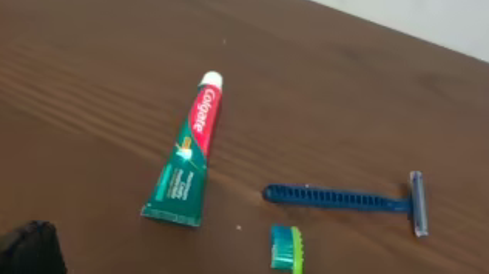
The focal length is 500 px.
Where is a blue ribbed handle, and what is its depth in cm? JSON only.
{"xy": [306, 196], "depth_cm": 33.6}
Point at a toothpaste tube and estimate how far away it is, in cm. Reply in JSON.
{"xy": [171, 205], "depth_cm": 29.6}
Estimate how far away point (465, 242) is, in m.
0.345
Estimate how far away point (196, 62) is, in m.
0.450
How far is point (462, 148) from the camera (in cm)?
44.0
